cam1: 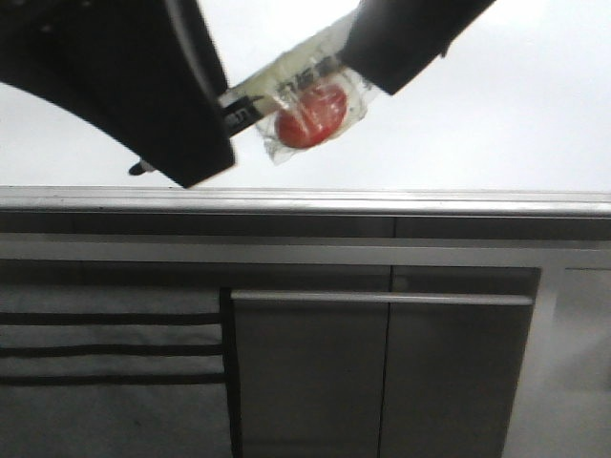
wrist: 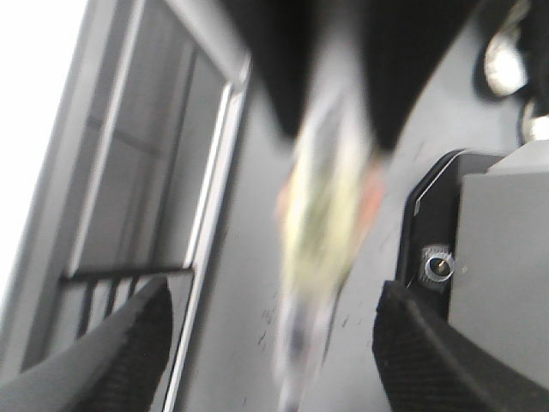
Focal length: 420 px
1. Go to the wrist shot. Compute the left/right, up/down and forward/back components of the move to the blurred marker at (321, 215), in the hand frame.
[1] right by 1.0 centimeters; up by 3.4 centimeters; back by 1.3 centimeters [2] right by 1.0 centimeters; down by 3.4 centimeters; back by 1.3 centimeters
[1] right by 1.0 centimeters; up by 3.4 centimeters; back by 1.3 centimeters
